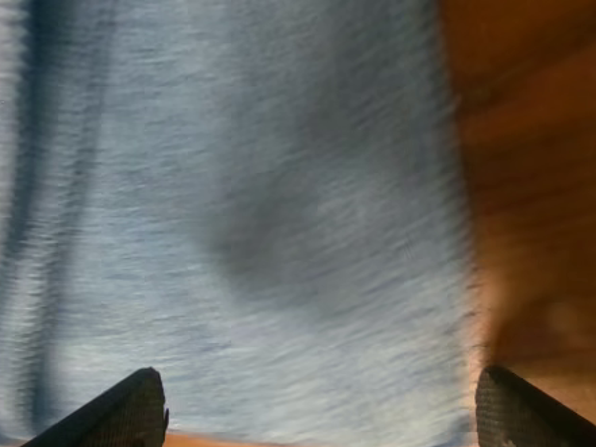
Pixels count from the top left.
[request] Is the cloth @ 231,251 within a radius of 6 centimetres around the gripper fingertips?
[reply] yes
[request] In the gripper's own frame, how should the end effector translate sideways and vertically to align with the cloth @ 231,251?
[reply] left by 2.1 centimetres, up by 2.2 centimetres
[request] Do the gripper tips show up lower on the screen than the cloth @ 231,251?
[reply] yes
